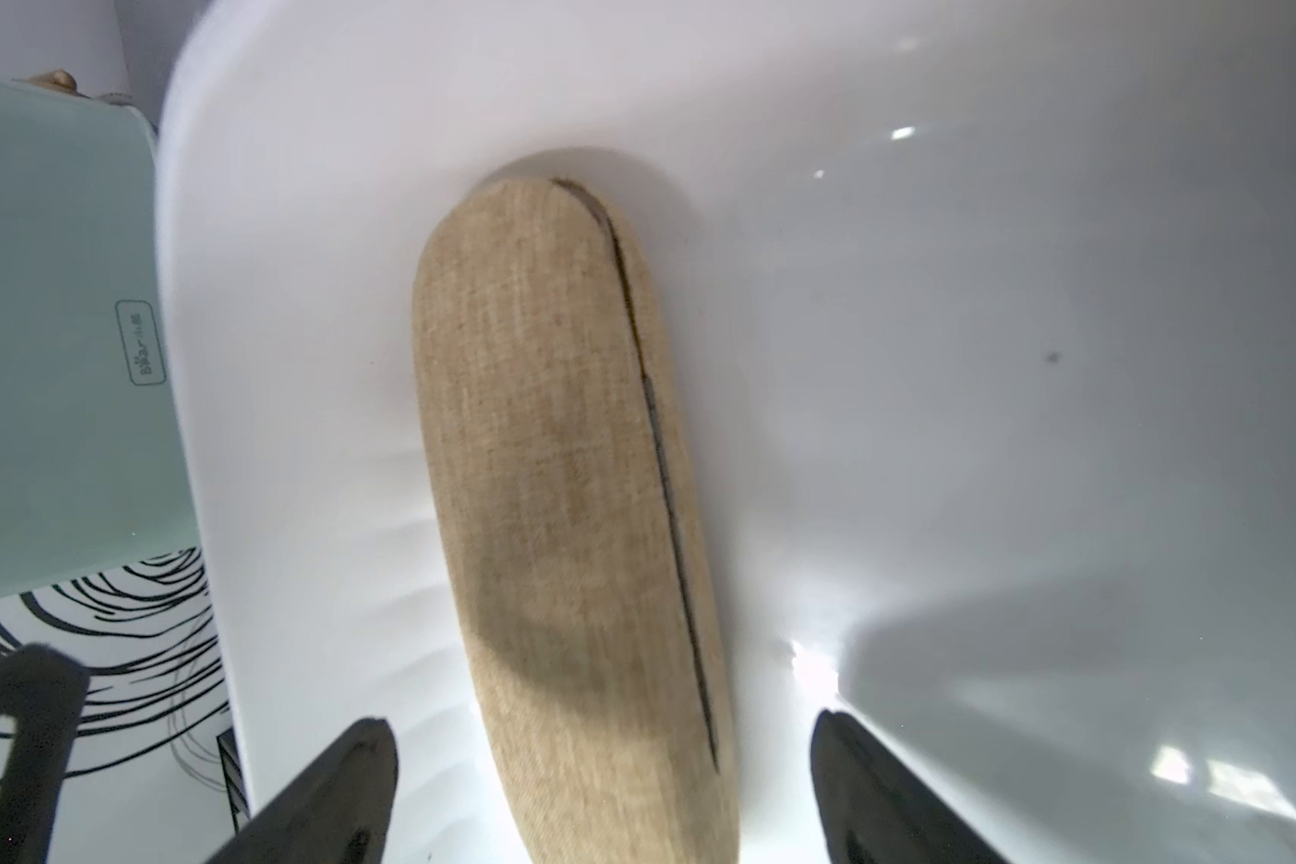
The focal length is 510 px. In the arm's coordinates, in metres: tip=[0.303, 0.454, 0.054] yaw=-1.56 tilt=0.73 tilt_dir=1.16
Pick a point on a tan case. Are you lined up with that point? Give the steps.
Tan case: at (559, 470)
Where the gripper would land if it went straight down: (610, 738)
Gap right in the picture: about -0.014 m
Gap up in the picture: about 0.046 m
Picture right, in the arm's axes = (cos(yaw), sin(yaw)) = (cos(-1.56), sin(-1.56)) = (0.011, -1.000)
Picture up, in the arm's axes = (-sin(yaw), cos(yaw)) = (1.000, 0.011)
Move = gap right * picture right + gap up * picture up = -0.014 * (0.011, -1.000) + 0.046 * (1.000, 0.011) = (0.046, 0.015) m
Target = tip + move = (0.303, 0.454) + (0.046, 0.015) = (0.349, 0.469) m
Length of the move = sqrt(0.046^2 + 0.015^2) = 0.048 m
Lined up (within 0.02 m)? 0.048 >= 0.02, so no
